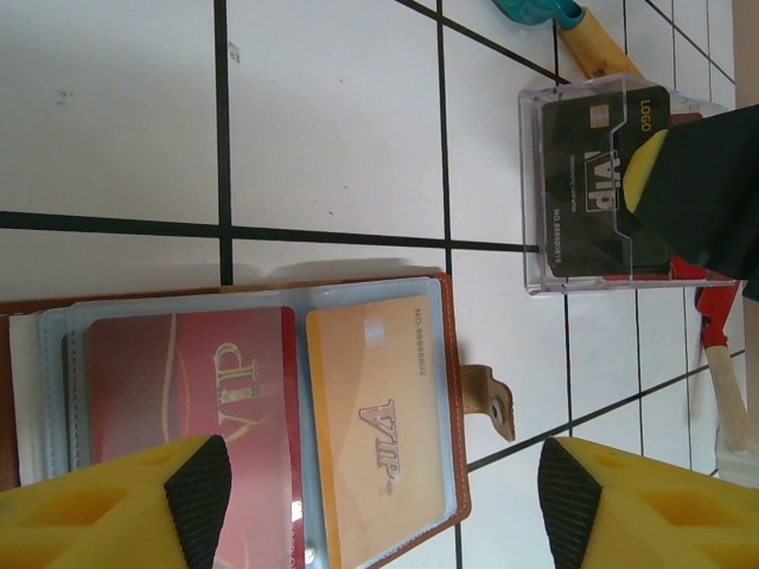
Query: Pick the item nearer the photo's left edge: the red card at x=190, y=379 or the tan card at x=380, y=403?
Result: the red card
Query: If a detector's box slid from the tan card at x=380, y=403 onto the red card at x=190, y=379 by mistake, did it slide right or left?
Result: left
